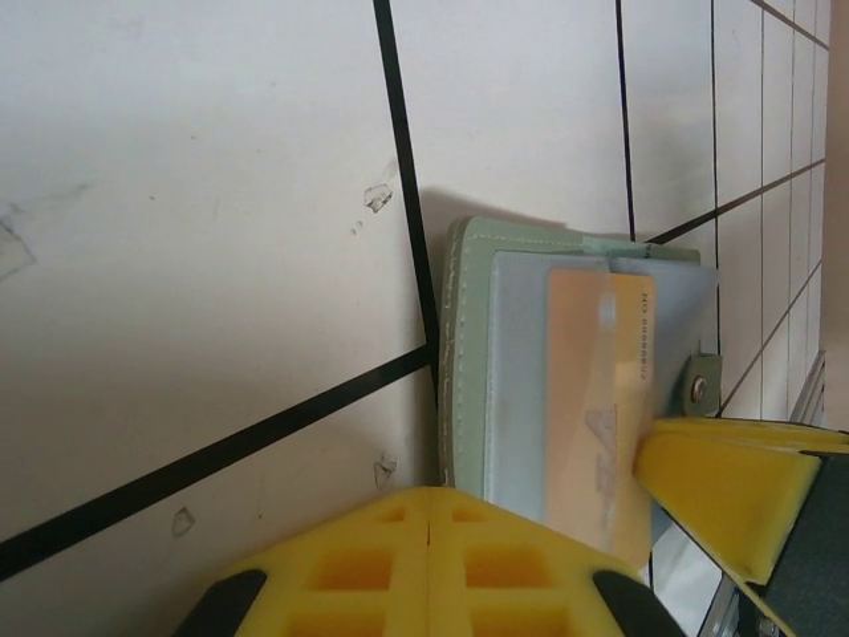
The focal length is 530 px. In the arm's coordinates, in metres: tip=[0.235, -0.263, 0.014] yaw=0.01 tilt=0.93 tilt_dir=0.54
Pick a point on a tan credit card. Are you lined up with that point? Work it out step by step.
Tan credit card: pixel (600, 370)
Where the gripper would land if it went straight down: (404, 503)
Gap right in the picture ≈ 0.059 m
Gap up in the picture ≈ 0.019 m
Picture right, in the arm's axes = (cos(yaw), sin(yaw)) = (cos(0.01), sin(0.01)) = (1.000, 0.010)
Picture up, in the arm's axes = (-sin(yaw), cos(yaw)) = (-0.010, 1.000)
Move = gap right × picture right + gap up × picture up = 0.059 × (1.000, 0.010) + 0.019 × (-0.010, 1.000) = (0.059, 0.020) m
Target = tip + move = (0.235, -0.263) + (0.059, 0.020) = (0.294, -0.243) m
Length of the move = √(0.059² + 0.020²) = 0.062 m
Lined up (within 0.02 m)? 0.062 ≥ 0.02, so no
